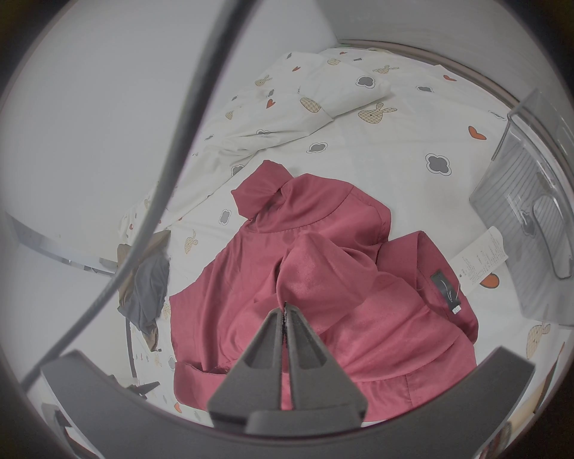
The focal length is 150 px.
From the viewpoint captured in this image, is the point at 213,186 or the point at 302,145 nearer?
the point at 302,145

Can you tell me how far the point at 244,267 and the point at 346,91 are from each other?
17.23 inches

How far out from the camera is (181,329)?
1.101ft

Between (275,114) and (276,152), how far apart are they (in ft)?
0.33

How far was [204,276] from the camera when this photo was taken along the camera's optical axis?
31.0 centimetres

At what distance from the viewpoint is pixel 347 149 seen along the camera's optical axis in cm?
27.3

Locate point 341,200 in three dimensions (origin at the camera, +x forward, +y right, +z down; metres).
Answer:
(0.233, 0.086, -0.046)

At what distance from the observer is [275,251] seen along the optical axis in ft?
0.86

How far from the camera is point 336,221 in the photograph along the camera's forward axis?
0.740 ft

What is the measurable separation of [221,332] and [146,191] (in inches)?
45.47

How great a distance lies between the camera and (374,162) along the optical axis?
236mm

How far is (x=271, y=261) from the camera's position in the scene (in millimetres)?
260

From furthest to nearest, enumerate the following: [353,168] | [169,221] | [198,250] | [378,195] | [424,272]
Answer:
[169,221] > [198,250] > [353,168] > [378,195] > [424,272]

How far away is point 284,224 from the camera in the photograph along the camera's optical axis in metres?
0.26

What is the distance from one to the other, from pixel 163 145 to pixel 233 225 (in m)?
0.83

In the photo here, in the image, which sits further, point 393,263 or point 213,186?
point 213,186

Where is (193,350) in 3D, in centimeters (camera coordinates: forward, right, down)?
(29.2, -23.6, 30.6)

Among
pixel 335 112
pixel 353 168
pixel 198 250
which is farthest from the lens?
pixel 198 250

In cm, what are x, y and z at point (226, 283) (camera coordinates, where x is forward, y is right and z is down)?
(29.7, -12.3, 10.9)

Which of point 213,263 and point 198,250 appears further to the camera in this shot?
point 198,250

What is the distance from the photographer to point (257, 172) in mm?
251

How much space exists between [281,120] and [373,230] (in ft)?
1.07

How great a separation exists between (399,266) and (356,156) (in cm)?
20.8
